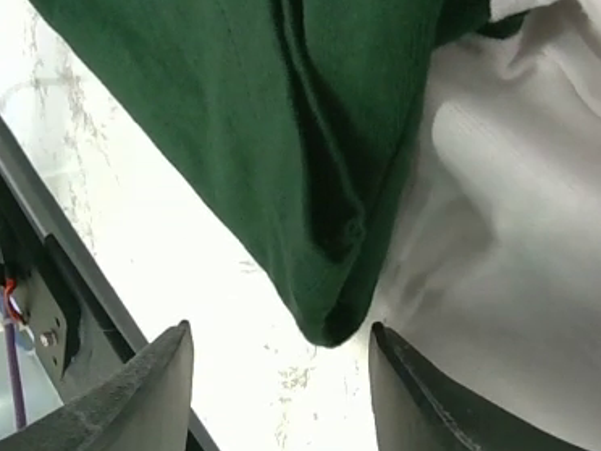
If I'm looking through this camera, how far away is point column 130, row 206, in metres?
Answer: 0.266 metres
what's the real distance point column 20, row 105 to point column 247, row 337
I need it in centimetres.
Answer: 20.5 centimetres
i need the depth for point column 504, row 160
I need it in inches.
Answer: 5.0 inches
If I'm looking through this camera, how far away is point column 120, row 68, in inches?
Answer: 7.5 inches
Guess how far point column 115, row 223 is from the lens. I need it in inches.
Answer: 11.1 inches
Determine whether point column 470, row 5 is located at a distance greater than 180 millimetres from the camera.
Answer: no
